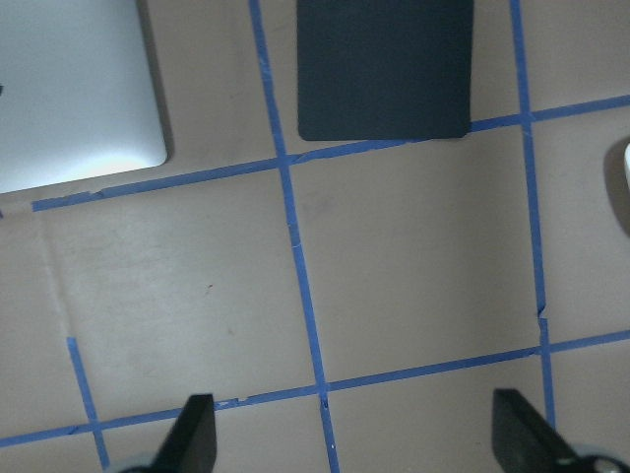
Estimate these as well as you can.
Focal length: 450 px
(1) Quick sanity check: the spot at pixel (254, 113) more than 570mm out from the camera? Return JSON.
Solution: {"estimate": false}
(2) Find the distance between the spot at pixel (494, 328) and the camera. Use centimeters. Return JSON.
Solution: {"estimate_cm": 46.5}
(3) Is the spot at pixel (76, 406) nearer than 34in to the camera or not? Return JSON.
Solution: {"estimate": true}
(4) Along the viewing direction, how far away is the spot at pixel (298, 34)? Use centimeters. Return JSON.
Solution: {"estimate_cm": 41.4}
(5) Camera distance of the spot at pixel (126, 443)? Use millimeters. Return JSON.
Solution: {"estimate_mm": 482}
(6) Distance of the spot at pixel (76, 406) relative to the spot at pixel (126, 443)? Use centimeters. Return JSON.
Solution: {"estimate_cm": 6.6}
